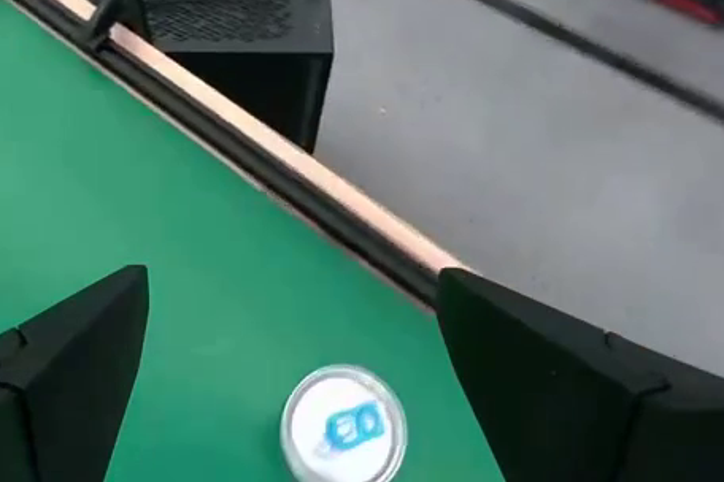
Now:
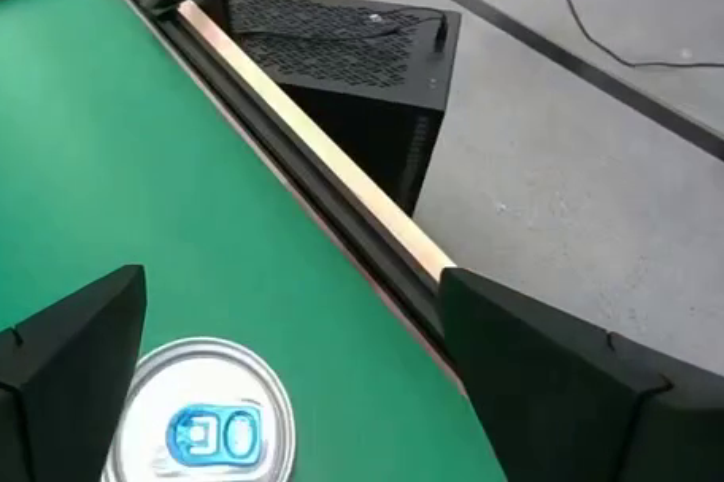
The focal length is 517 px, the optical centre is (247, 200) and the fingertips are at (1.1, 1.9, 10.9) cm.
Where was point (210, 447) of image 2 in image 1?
[354, 435]
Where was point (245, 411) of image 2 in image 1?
[366, 408]
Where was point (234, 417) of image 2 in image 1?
[361, 413]
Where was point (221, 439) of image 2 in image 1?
[359, 429]
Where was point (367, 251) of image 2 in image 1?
[346, 234]
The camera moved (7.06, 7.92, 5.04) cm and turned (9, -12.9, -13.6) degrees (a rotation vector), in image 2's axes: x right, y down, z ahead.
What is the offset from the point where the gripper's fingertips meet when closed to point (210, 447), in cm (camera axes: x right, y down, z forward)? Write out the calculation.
In image 1: (354, 435)
Lens distortion: small
Without the rotation = (354, 435) rotated by (-9, 12.9, 13.6) degrees = (419, 599)
Disparity in x = 419 − 210 = 209 px
Pixels from centre = 419 − 247 = 172 px
Depth = (focal length × move right − pixels from centre × move ahead) ÷ disparity = (517 × 7.06 − 172 × 5.04) ÷ 209 = (3650.02 − 866.88) ÷ 209 = 2783.14 ÷ 209 = 13.3 cm
Right of the camera = (x − centre x) × depth ÷ focal length = (210 − 247) × 13.3 ÷ 517 = -1.0 cm
Down from the camera = (y − centre y) × depth ÷ focal length = (447 − 200) × 13.3 ÷ 517 = 6.4 cm
From the fingertips = (right, down, depth) − fingertips = (-1.0, 6.4, 13.3) − (1.1, 1.9, 10.9) = (-2.1, 4.5, 2.4) cm
Would the fingertips close on that exact spot? no
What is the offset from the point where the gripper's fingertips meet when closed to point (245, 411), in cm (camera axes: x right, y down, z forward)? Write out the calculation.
In image 1: (366, 408)
Lens distortion: small
Without the rotation = (366, 408) rotated by (-9, 12.9, 13.6) degrees = (440, 572)
Disparity in x = 440 − 245 = 195 px
Pixels from centre = 440 − 247 = 193 px
Depth = (focal length × move right − pixels from centre × move ahead) ÷ disparity = (517 × 7.06 − 193 × 5.04) ÷ 195 = (3650.02 − 972.72) ÷ 195 = 2677.3 ÷ 195 = 13.7 cm
Right of the camera = (x − centre x) × depth ÷ focal length = (245 − 247) × 13.7 ÷ 517 = -0.1 cm
Down from the camera = (y − centre y) × depth ÷ focal length = (411 − 200) × 13.7 ÷ 517 = 5.6 cm
From the fingertips = (right, down, depth) − fingertips = (-0.1, 5.6, 13.7) − (1.1, 1.9, 10.9) = (-1.2, 3.7, 2.8) cm
Would the fingertips close on that exact spot? no
